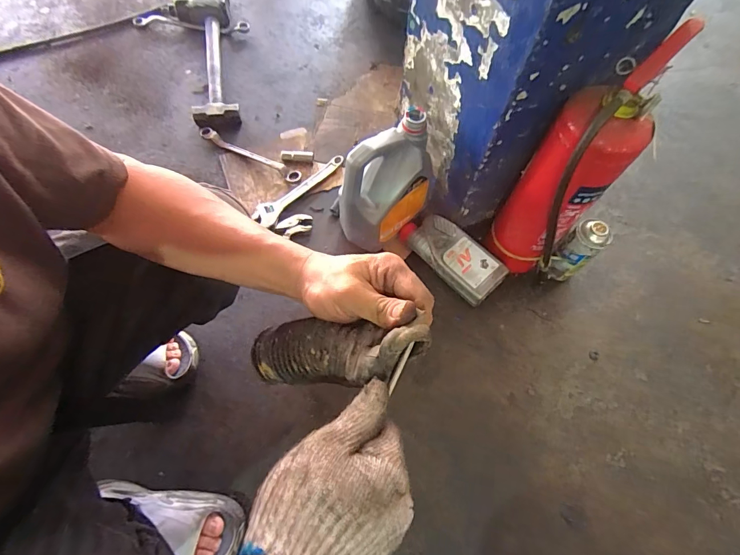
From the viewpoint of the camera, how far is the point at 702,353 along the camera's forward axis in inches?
32.71

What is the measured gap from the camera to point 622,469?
2.414 feet

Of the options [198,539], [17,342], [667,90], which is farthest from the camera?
[667,90]

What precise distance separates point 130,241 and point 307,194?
597 millimetres

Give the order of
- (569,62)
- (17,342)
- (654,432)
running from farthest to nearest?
1. (654,432)
2. (569,62)
3. (17,342)

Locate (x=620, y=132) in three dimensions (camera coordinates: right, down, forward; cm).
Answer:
(34.4, -19.9, 54.1)

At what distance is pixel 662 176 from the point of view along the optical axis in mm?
1015

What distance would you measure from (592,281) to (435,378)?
17.09 inches

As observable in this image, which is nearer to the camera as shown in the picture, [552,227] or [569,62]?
[569,62]

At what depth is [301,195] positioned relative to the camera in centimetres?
96.0

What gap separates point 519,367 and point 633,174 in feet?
2.029

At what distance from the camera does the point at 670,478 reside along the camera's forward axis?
2.400 ft

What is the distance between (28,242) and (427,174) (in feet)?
2.075

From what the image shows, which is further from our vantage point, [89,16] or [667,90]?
[89,16]

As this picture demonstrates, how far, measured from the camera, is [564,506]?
70.3 centimetres

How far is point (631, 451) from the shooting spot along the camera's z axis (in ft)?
2.460

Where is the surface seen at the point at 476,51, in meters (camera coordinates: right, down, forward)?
(0.158, -0.336, 0.585)

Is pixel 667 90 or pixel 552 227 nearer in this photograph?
pixel 552 227

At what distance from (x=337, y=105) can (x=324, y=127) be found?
88 mm

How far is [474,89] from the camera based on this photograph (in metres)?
0.623

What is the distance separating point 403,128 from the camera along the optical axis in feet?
2.366

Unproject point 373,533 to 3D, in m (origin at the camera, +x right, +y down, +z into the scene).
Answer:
(0.002, 0.148, 0.227)

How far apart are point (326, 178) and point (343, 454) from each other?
82.9 cm
